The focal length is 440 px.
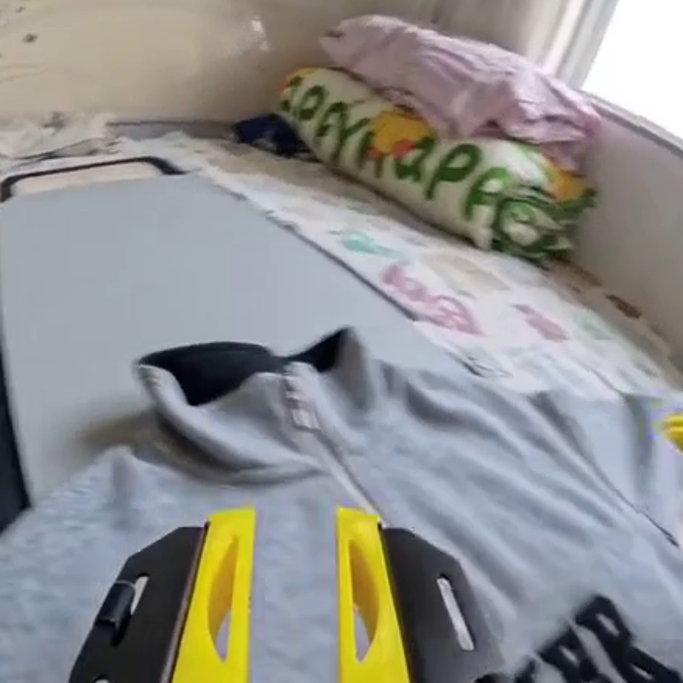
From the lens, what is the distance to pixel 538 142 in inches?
44.18

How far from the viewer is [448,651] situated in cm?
6.6

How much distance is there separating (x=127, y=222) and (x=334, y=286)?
34.7 cm

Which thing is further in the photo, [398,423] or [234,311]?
[234,311]

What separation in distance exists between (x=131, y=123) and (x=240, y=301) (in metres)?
1.319

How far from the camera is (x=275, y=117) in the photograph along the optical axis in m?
1.506

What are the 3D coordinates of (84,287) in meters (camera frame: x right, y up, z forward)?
(-0.280, 0.078, 0.451)

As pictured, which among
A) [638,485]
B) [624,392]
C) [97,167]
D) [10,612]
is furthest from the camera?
[97,167]

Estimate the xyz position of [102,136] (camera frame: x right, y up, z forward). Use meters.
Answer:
(-0.657, 0.658, 1.154)

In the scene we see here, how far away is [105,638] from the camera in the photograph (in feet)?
0.200

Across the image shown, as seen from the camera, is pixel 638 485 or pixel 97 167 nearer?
pixel 638 485

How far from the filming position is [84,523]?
21.2 cm

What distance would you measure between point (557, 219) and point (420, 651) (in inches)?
54.10

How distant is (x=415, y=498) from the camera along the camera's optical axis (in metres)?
0.295

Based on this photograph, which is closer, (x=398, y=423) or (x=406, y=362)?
(x=398, y=423)

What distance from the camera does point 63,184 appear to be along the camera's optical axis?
32.35 inches

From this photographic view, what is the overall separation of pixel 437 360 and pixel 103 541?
0.379m

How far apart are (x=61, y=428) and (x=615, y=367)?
88.1cm

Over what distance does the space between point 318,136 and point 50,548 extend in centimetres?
141.1

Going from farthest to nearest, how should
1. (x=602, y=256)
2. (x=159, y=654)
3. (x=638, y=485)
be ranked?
(x=602, y=256) > (x=638, y=485) > (x=159, y=654)

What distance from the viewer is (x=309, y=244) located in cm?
71.0

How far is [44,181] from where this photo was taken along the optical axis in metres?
0.838

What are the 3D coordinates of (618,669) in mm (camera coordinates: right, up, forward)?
(211, -208, 216)
